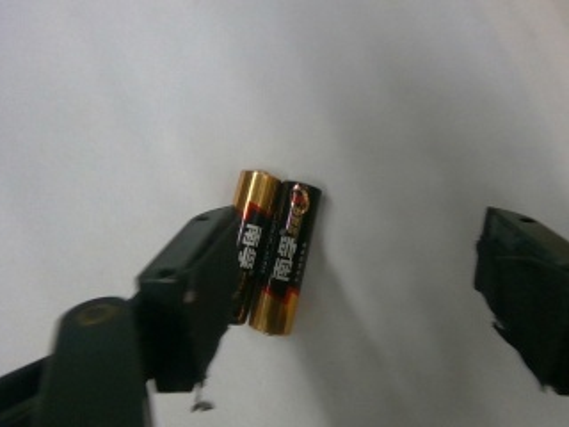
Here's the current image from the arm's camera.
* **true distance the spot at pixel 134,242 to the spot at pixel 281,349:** 6.4 centimeters
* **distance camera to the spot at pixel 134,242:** 14.0 centimeters
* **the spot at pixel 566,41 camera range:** 13.9 centimeters
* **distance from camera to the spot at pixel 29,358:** 13.8 centimeters
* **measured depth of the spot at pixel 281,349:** 13.4 centimeters
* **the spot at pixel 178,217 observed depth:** 14.0 centimeters
